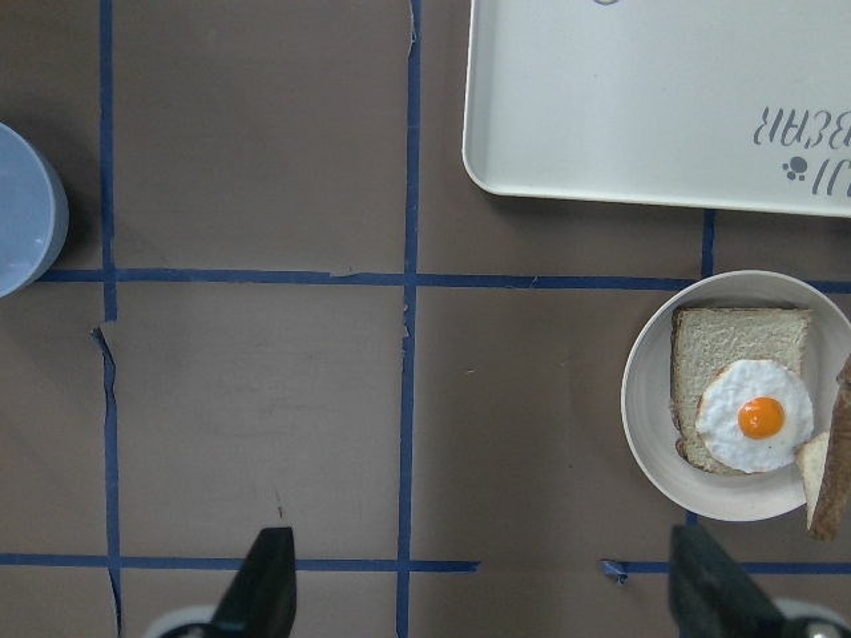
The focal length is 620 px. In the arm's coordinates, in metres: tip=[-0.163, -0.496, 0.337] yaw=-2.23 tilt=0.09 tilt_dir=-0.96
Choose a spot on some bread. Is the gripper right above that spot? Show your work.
Bread: at (710, 338)
Spot straight below the gripper: (437, 379)
Gap right in the picture: about 0.212 m
Gap up in the picture: about 0.032 m
Picture right, in the arm's axes = (cos(yaw), sin(yaw)) = (cos(-2.23), sin(-2.23)) = (-0.612, -0.790)
Picture up, in the arm's axes = (-sin(yaw), cos(yaw)) = (0.790, -0.612)
Move = gap right * picture right + gap up * picture up = 0.212 * (-0.612, -0.790) + 0.032 * (0.790, -0.612) = (-0.104, -0.187) m
Target = tip + move = (-0.163, -0.496) + (-0.104, -0.187) = (-0.267, -0.683) m
Length of the move = sqrt((-0.104)^2 + (-0.187)^2) = 0.214 m
Lined up (within 0.02 m)? 0.214 >= 0.02, so no
